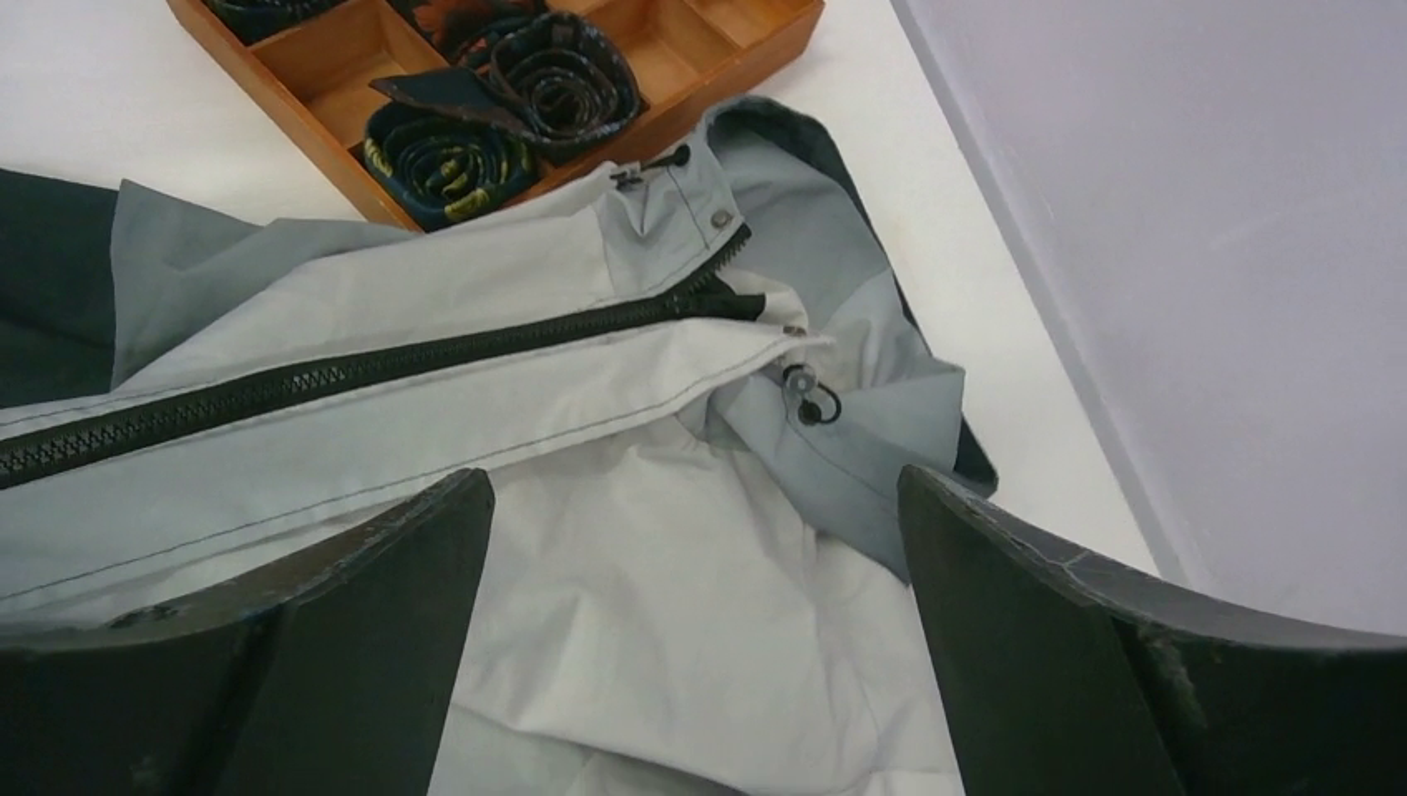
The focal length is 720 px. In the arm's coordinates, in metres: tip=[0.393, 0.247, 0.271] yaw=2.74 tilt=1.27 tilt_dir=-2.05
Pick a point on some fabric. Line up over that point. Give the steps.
Fabric: at (696, 662)
Going straight down, the gripper lands at: (600, 585)
Error right in the picture: about 0.043 m
Error up in the picture: about -0.032 m
Picture right, in the arm's axes = (cos(yaw), sin(yaw)) = (cos(2.74), sin(2.74)) = (-0.920, 0.391)
Picture up, in the arm's axes = (-sin(yaw), cos(yaw)) = (-0.391, -0.920)
Move = error right * picture right + error up * picture up = 0.043 * (-0.920, 0.391) + (-0.032) * (-0.391, -0.920) = (-0.027, 0.046) m
Target = tip + move = (0.393, 0.247) + (-0.027, 0.046) = (0.366, 0.293) m
Length of the move = sqrt((-0.027)^2 + 0.046^2) = 0.053 m
Lined up to begin with (within 0.02 m)? 0.053 >= 0.02, so no
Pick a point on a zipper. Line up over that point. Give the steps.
Zipper: at (85, 440)
Going straight down, the gripper lands at: (600, 585)
Error right in the picture: about -0.178 m
Error up in the picture: about 0.035 m
Picture right, in the arm's axes = (cos(yaw), sin(yaw)) = (cos(2.74), sin(2.74)) = (-0.920, 0.391)
Picture up, in the arm's axes = (-sin(yaw), cos(yaw)) = (-0.391, -0.920)
Move = error right * picture right + error up * picture up = -0.178 * (-0.920, 0.391) + 0.035 * (-0.391, -0.920) = (0.150, -0.102) m
Target = tip + move = (0.393, 0.247) + (0.150, -0.102) = (0.543, 0.145) m
Length of the move = sqrt(0.150^2 + (-0.102)^2) = 0.181 m
Lined up to begin with (within 0.02 m)? 0.181 >= 0.02, so no
